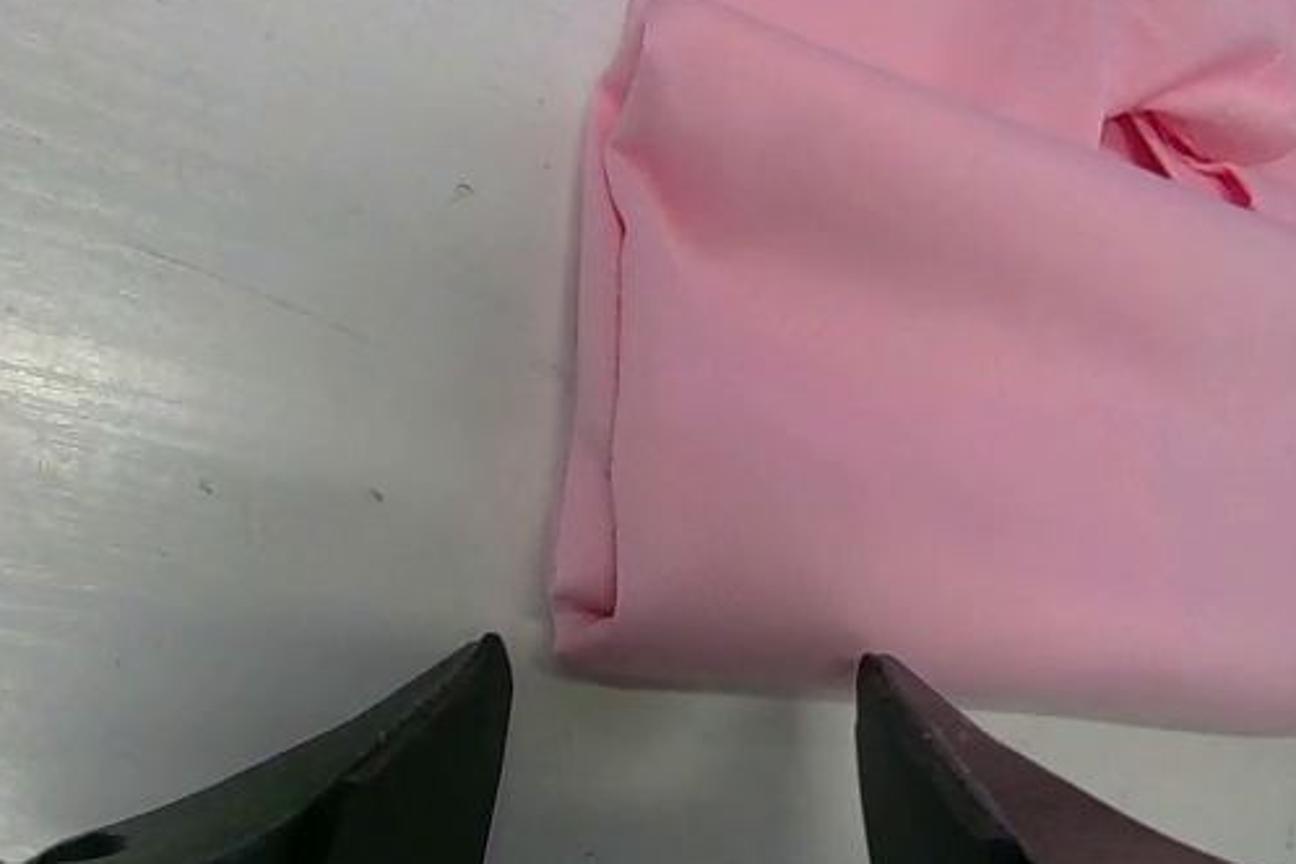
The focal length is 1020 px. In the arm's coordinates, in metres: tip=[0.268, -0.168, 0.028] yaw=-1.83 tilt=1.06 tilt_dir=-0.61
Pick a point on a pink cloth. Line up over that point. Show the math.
Pink cloth: at (964, 394)
Spot straight below the gripper: (659, 670)
Offset right in the image ≈ 0.051 m
Offset up in the image ≈ 0.048 m
Image right, in the arm's axes = (cos(yaw), sin(yaw)) = (cos(-1.83), sin(-1.83)) = (-0.256, -0.967)
Image up, in the arm's axes = (-sin(yaw), cos(yaw)) = (0.967, -0.256)
Move = offset right × image right + offset up × image up = 0.051 × (-0.256, -0.967) + 0.048 × (0.967, -0.256) = (0.033, -0.062) m
Target = tip + move = (0.268, -0.168) + (0.033, -0.062) = (0.301, -0.230) m
Length of the move = √(0.033² + (-0.062)²) = 0.070 m
Already lined up (within 0.02 m)? 0.070 ≥ 0.02, so no
